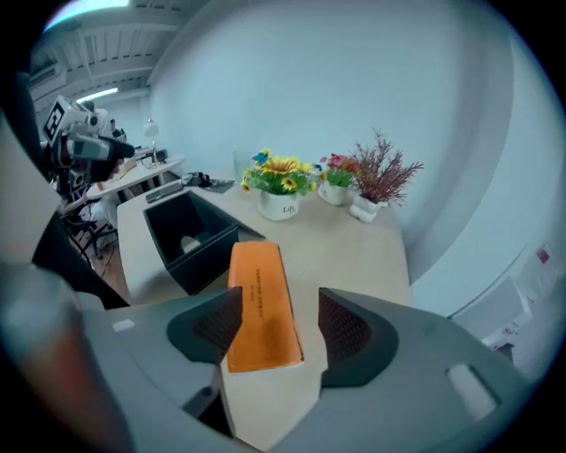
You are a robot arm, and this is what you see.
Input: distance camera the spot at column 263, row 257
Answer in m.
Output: 0.179 m.
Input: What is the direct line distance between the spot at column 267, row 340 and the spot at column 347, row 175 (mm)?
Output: 520 mm.
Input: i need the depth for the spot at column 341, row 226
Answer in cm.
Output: 40.6 cm.
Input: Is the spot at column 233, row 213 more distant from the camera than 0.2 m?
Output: Yes.
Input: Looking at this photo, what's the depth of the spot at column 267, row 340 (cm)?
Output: 10.4 cm.
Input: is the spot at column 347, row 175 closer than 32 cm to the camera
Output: No.
